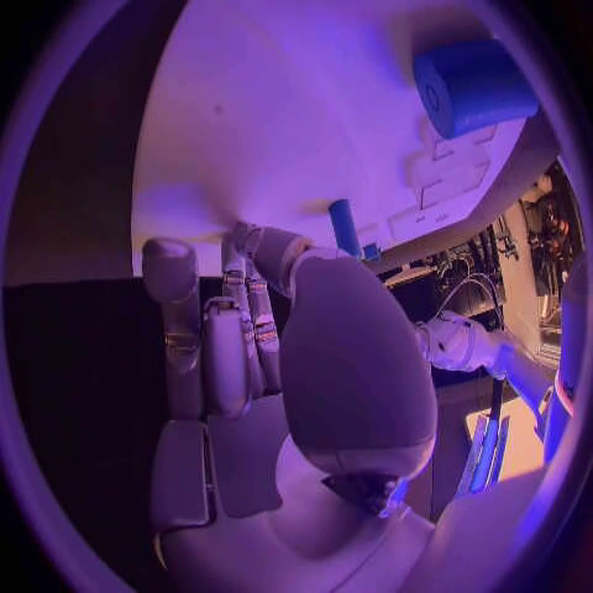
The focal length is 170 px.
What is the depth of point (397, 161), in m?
0.093
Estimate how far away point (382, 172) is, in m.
0.104
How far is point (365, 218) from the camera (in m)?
0.169
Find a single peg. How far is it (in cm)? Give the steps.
Position in the image: (346, 226)
Endpoints: (333, 233), (355, 227)
Size in pixels = sqrt((355 - 333)^2 + (233 - 227)^2) = 23 px
Real size ≈ 1.6 cm
Depth = focal length * real size / size in pixels = 170 * 1.6 / 23 = 11.8 cm
